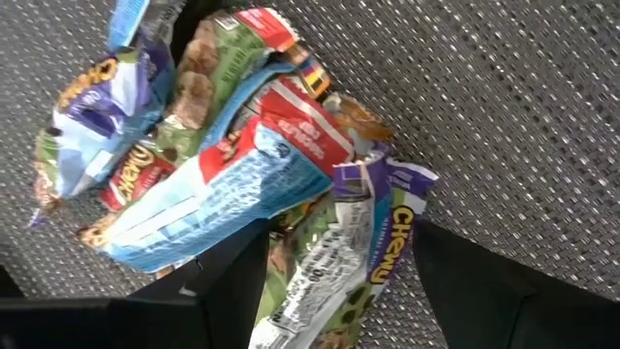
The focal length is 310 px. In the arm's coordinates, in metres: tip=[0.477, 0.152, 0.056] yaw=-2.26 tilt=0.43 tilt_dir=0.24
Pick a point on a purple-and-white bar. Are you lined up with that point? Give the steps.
Purple-and-white bar: at (373, 243)
Spot straight below the gripper: (341, 232)
Error right in the image ≈ 0.013 m
Error up in the image ≈ -0.001 m
Image right, in the arm's axes = (cos(yaw), sin(yaw)) = (cos(-2.26), sin(-2.26)) = (-0.636, -0.772)
Image up, in the arm's axes = (-sin(yaw), cos(yaw)) = (0.772, -0.636)
Move = error right × image right + error up × image up = 0.013 × (-0.636, -0.772) + (-0.001) × (0.772, -0.636) = (-0.009, -0.009) m
Goal = tip + move = (0.477, 0.152) + (-0.009, -0.009) = (0.468, 0.143) m
Distance to move = √((-0.009)² + (-0.009)²) = 0.013 m
Lined up (within 0.02 m)? 0.013 < 0.02, so yes
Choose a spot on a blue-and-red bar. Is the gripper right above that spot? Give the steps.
Blue-and-red bar: at (214, 195)
Spot straight below the gripper: (341, 232)
Error right in the image ≈ -0.041 m
Error up in the image ≈ 0.013 m
Image right, in the arm's axes = (cos(yaw), sin(yaw)) = (cos(-2.26), sin(-2.26)) = (-0.636, -0.772)
Image up, in the arm's axes = (-sin(yaw), cos(yaw)) = (0.772, -0.636)
Move = error right × image right + error up × image up = -0.041 × (-0.636, -0.772) + 0.013 × (0.772, -0.636) = (0.036, 0.023) m
Goal = tip + move = (0.477, 0.152) + (0.036, 0.023) = (0.513, 0.175) m
Distance to move = √(0.036² + 0.023²) = 0.043 m
Lined up (within 0.02 m)? 0.043 ≥ 0.02, so no
